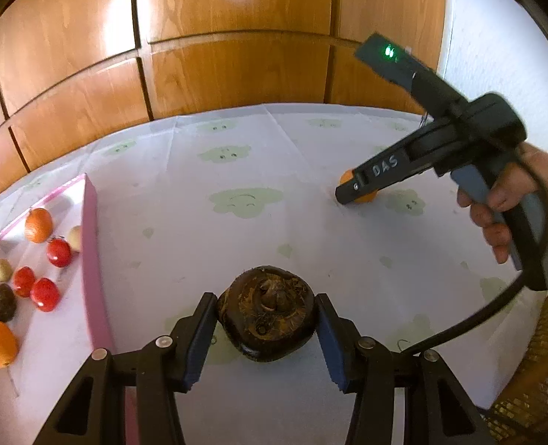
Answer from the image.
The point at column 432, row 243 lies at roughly 18.8 centimetres from the camera.
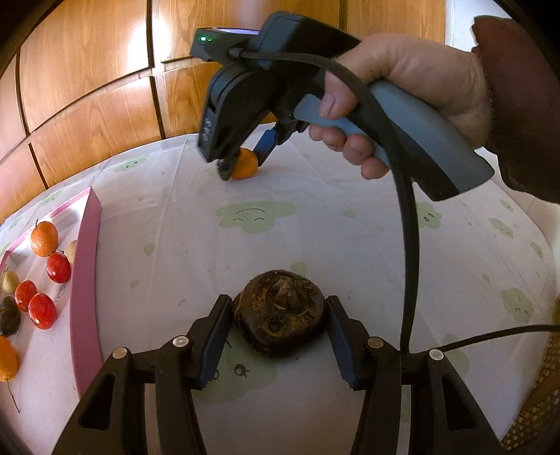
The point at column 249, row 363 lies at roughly 9.8 centimetres from the camera.
